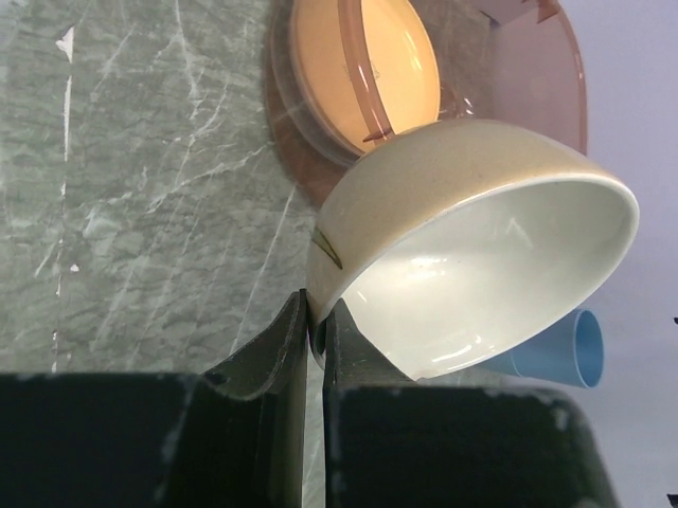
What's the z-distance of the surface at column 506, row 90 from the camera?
62.7 cm.

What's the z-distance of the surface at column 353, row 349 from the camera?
9.4 cm.

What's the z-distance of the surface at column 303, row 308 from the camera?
12.7 cm.

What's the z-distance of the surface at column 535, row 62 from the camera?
55.3 cm.

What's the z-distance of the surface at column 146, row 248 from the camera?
32.4 cm.

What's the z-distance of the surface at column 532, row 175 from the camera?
10.1 cm.

